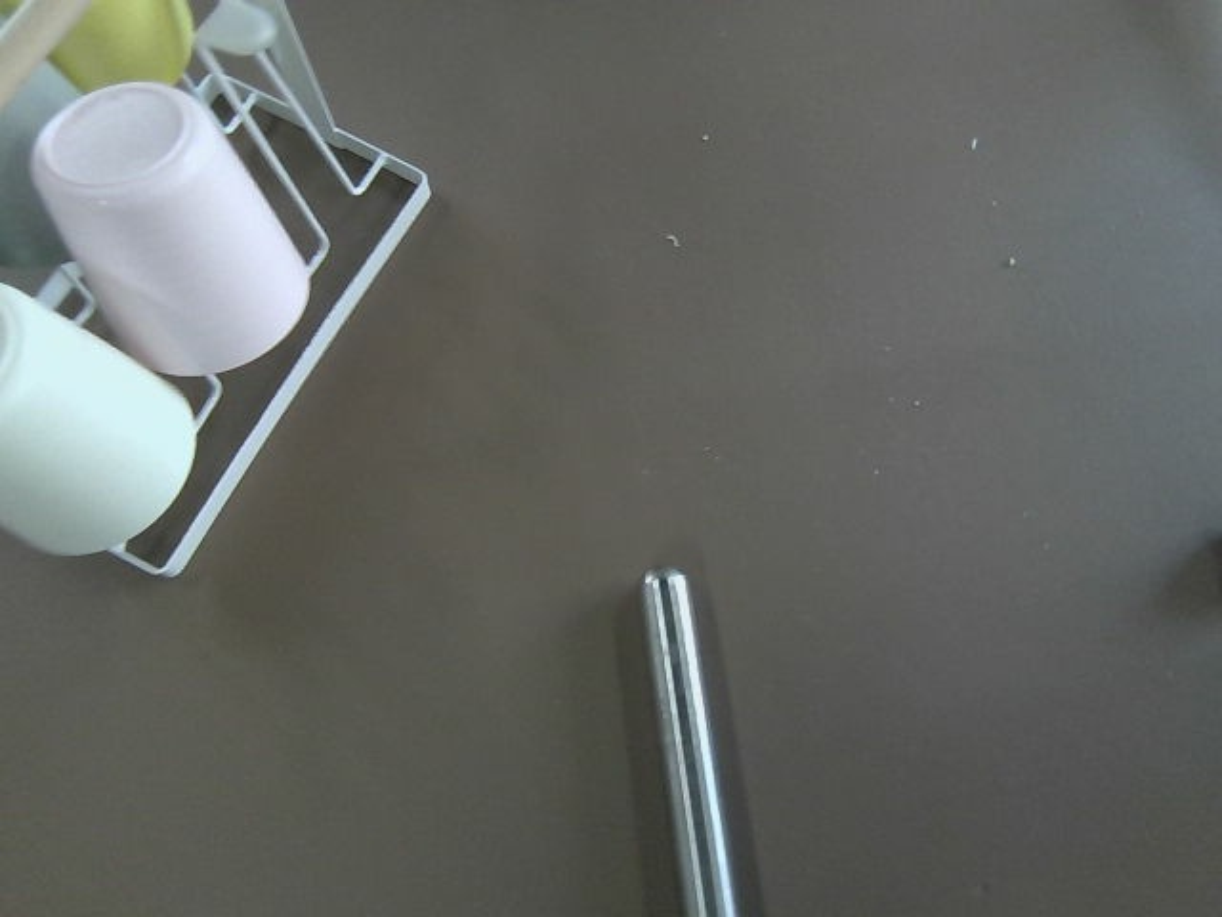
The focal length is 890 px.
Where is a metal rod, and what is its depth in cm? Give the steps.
Location: (701, 839)
Opposite edges: (663, 747), (713, 741)
Span in the image = √((713 − 663)² + (747 − 741)²) = 50 px
Actual span ≈ 2.1 cm
Depth = focal length × actual span / span in the image = 890 × 2.1 / 50 = 37.4 cm
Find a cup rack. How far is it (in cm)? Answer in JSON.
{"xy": [256, 29], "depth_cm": 29.5}
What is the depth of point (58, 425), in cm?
27.4
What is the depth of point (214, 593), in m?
0.401
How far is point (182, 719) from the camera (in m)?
0.387
